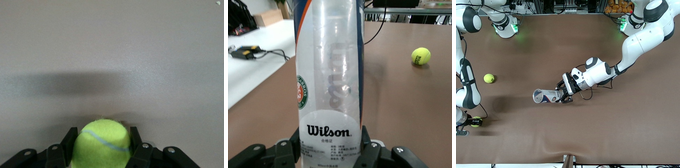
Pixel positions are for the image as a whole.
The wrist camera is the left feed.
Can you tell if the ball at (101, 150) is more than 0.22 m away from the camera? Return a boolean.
false

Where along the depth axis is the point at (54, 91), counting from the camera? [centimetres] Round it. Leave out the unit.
17

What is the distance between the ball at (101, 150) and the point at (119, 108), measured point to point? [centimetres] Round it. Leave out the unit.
6

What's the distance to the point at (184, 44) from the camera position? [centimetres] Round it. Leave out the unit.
17

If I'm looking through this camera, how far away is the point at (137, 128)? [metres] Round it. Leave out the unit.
0.17

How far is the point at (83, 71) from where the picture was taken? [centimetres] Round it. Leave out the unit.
17

